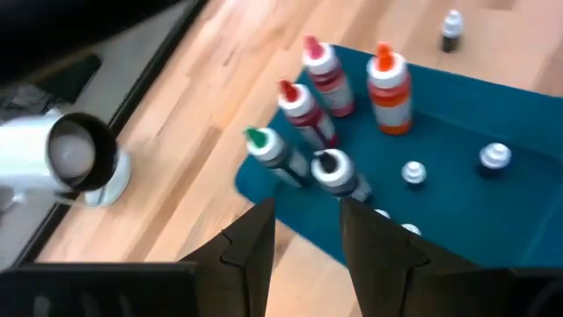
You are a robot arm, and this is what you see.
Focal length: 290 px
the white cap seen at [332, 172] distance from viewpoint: 22.1 cm
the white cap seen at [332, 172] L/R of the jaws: right
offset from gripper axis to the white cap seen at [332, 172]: 2.7 cm right and 2.8 cm down
